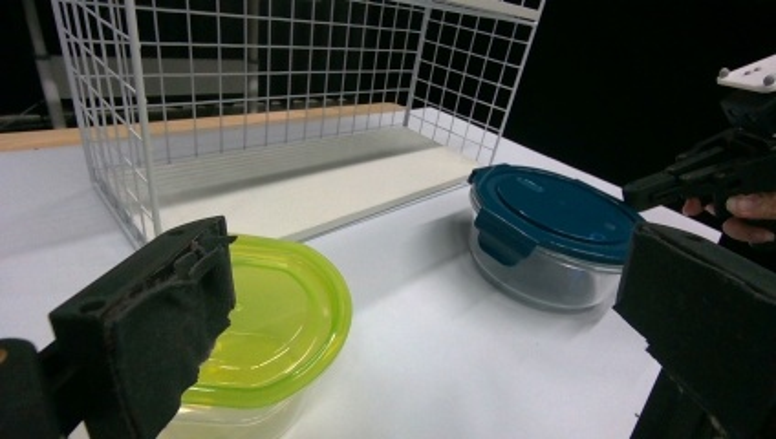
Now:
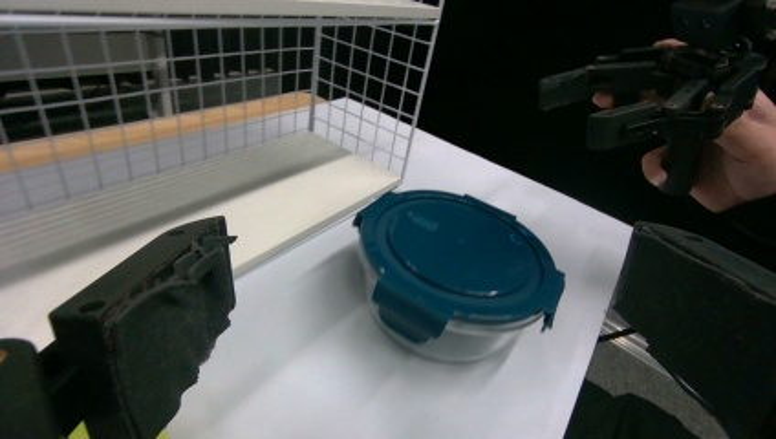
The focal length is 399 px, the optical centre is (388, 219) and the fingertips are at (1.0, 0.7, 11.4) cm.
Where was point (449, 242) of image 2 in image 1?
[552, 201]
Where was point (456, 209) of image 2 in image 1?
[558, 183]
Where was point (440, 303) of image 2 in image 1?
[541, 235]
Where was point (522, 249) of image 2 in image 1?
[618, 217]
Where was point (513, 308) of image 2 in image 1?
[610, 252]
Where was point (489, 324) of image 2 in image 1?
[586, 260]
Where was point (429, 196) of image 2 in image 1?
[533, 171]
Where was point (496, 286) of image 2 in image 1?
[593, 235]
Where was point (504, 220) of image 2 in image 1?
[600, 195]
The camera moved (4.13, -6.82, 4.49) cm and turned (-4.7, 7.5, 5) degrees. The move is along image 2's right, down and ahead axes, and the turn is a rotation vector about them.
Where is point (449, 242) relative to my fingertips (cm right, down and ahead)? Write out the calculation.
Same point in image 1: (552, 201)
Lens distortion: small
With the camera's turn undone = (552, 201) rotated by (4.7, -7.5, -5) degrees = (491, 158)
Shift in y = 158 - 242 = -84 px
Pixels from centre = 158 - 219 = -61 px
Depth = (focal length * move down - pixels from centre * move ahead) / shift = (399 * (-6.82) - (-61) * 4.49) / (-84) = (-2721.18 - (-273.89)) / (-84) = -2447.29 / (-84) = 29.1 cm
Right of the camera = (x - centre x) * depth / focal length = (449 - 388) * 29.1 / 399 = 4.4 cm
Down from the camera = (y - centre y) * depth / focal length = (242 - 219) * 29.1 / 399 = 1.7 cm
Offset = (right, down, depth) - fingertips = (4.4, 1.7, 29.1) - (1.0, 0.7, 11.4) = (3.4, 1.0, 17.7) cm
Between the fingers? no
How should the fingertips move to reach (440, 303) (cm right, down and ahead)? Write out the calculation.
Same point in image 1: (541, 235)
Lens distortion: small
With the camera's turn undone = (541, 235) rotated by (4.7, -7.5, -5) degrees = (483, 192)
Shift in y = 192 - 303 = -111 px
Pixels from centre = 192 - 219 = -27 px
Depth = (focal length * move down - pixels from centre * move ahead) / shift = (399 * (-6.82) - (-27) * 4.49) / (-111) = (-2721.18 - (-121.23)) / (-111) = -2599.95 / (-111) = 23.4 cm
Right of the camera = (x - centre x) * depth / focal length = (440 - 388) * 23.4 / 399 = 3.0 cm
Down from the camera = (y - centre y) * depth / focal length = (303 - 219) * 23.4 / 399 = 4.9 cm
Offset = (right, down, depth) - fingertips = (3.0, 4.9, 23.4) - (1.0, 0.7, 11.4) = (2.0, 4.2, 12.0) cm
Between the fingers? no
